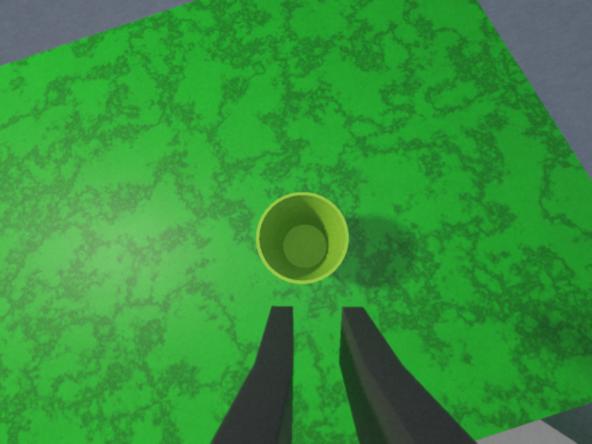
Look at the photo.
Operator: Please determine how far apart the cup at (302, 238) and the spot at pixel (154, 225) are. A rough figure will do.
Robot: Just about 21 centimetres.
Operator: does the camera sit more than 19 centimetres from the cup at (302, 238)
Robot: Yes
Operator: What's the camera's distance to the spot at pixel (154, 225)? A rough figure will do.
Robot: 35 centimetres from the camera.
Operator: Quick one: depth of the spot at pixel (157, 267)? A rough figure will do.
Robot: About 33 centimetres from the camera.
